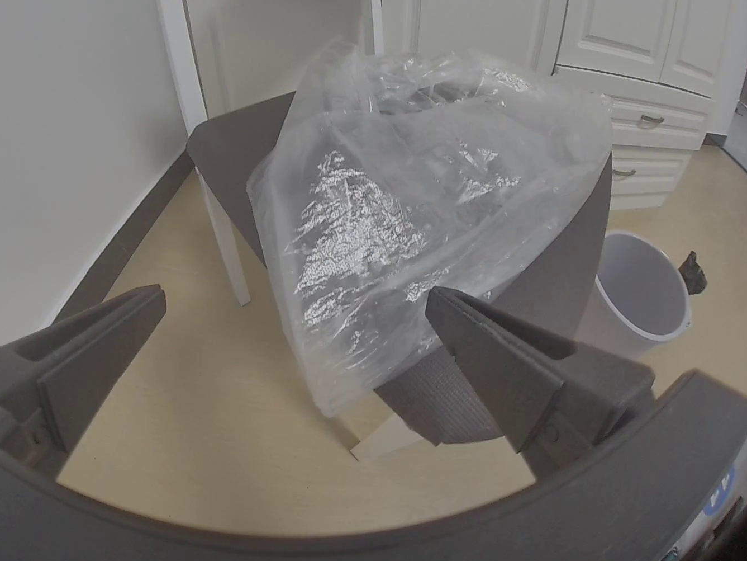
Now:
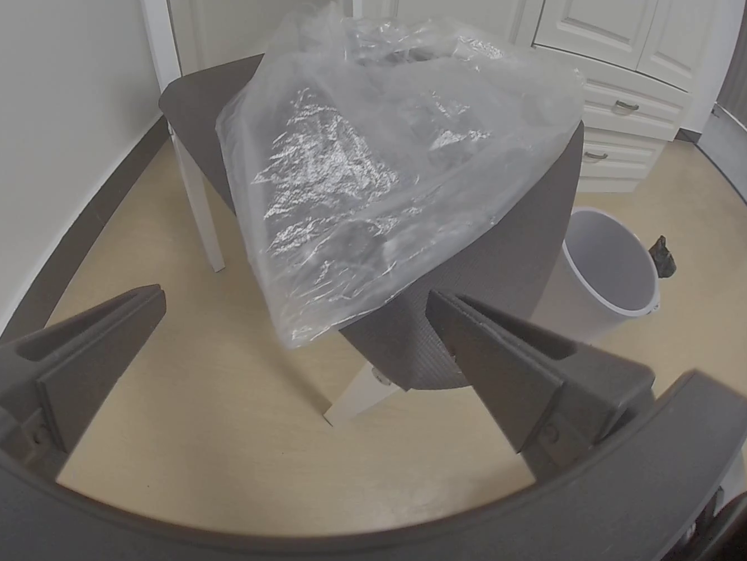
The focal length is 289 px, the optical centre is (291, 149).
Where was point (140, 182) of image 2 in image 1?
[166, 214]
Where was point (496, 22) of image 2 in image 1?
[518, 46]
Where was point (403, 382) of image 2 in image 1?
[433, 437]
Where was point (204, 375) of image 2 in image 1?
[229, 409]
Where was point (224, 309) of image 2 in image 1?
[250, 343]
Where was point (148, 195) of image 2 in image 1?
[174, 227]
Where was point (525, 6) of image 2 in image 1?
[545, 28]
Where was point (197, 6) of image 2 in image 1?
[220, 43]
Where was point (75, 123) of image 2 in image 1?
[102, 157]
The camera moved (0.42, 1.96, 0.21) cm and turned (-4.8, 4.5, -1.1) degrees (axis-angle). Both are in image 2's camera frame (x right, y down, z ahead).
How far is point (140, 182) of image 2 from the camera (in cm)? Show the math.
In image 1: (166, 214)
Lens distortion: too large to triangulate
Depth by eye: about 81.2 cm
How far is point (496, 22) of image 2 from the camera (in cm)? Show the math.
In image 1: (518, 46)
Lens distortion: too large to triangulate
Depth by eye: about 49.2 cm
